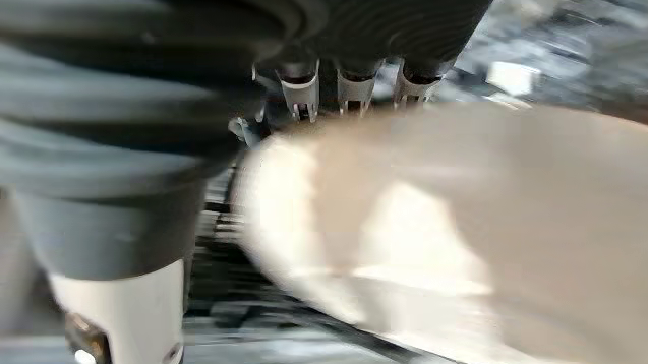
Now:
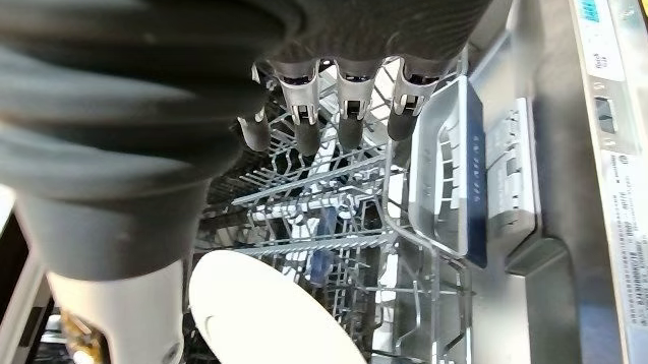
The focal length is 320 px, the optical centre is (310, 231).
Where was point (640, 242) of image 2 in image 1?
out of view
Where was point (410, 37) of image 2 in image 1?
on the gripper
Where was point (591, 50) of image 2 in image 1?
out of view
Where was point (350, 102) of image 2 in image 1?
on the gripper
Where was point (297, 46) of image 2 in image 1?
on the gripper
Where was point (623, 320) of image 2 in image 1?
out of view
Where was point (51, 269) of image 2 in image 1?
on the gripper
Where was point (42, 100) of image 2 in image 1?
on the gripper
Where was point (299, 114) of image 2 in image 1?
on the gripper
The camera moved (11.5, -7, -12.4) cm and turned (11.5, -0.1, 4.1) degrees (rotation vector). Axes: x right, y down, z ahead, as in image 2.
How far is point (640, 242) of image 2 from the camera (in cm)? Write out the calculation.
Match in image 1: out of view, so can't triangulate
Depth ≈ 16.6 cm
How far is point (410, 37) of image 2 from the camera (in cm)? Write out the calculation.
Match in image 1: it moves with the camera, so can't triangulate
Depth ≈ 7.8 cm
